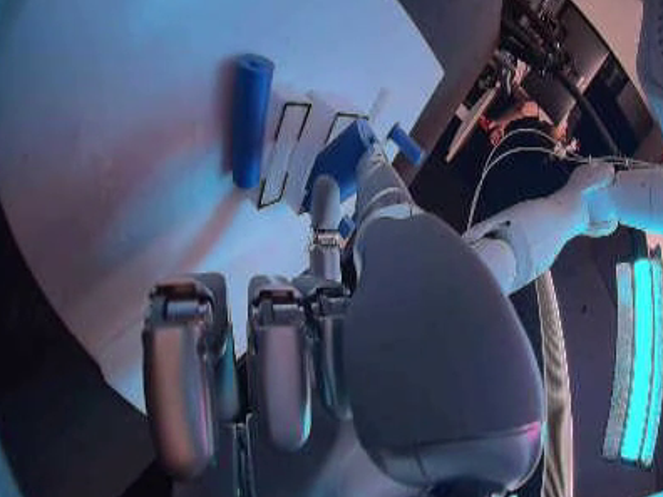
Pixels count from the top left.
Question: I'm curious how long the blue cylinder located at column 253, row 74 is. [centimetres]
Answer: 5.0

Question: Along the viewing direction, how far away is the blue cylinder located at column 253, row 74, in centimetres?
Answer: 6.9

